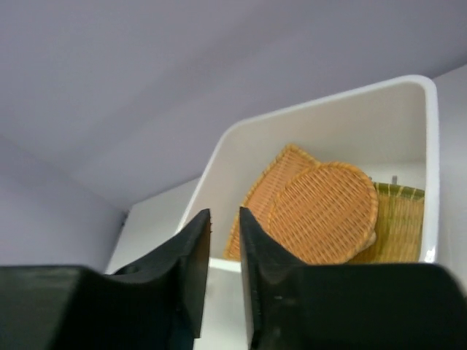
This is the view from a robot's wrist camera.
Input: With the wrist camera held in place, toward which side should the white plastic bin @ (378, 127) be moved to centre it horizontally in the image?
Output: left
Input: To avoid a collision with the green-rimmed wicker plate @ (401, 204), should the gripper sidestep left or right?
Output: left
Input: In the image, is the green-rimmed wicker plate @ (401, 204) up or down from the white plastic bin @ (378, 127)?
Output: down
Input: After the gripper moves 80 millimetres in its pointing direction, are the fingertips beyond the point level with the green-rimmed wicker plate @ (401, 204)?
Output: no
